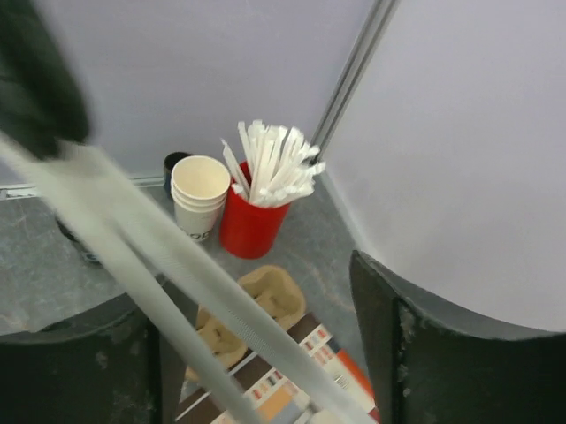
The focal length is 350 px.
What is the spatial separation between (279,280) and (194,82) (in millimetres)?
376

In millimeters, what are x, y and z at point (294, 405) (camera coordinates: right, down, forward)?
(20, 284, 504)

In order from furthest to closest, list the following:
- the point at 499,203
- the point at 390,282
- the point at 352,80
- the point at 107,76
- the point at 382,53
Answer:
the point at 352,80
the point at 382,53
the point at 107,76
the point at 499,203
the point at 390,282

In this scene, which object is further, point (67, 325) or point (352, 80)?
point (352, 80)

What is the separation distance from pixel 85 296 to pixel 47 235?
0.13 metres

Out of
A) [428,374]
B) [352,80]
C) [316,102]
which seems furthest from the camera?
[316,102]

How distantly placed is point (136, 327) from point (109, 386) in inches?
0.59

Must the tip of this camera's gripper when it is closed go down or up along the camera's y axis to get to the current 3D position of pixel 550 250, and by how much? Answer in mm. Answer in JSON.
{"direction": "down", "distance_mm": 27}

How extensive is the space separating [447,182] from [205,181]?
0.39 metres

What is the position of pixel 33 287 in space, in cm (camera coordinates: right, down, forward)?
(-36.6, 11.0, 50.5)

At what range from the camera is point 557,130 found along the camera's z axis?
1.339ft

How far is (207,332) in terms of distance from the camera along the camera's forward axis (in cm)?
51.9

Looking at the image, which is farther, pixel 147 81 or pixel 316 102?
pixel 316 102

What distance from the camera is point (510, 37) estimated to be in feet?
1.45

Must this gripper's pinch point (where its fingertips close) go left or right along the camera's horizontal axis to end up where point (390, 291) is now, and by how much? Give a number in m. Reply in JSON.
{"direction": "right", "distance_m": 0.033}

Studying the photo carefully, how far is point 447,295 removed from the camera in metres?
0.58

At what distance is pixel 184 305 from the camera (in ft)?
0.39

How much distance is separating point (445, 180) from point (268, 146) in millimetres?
289

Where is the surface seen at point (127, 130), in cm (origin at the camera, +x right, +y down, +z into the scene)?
(-28.7, -15.4, 64.2)

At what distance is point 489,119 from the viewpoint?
47.8 cm

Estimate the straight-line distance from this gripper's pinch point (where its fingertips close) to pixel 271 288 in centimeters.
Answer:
44.7

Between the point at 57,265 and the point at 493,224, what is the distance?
2.156 ft

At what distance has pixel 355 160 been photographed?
0.75m

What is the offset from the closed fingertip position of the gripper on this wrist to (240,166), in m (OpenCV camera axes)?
(-0.063, -0.096, 0.411)

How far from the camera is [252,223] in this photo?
546mm

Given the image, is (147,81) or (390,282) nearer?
(390,282)

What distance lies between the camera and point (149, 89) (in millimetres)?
592
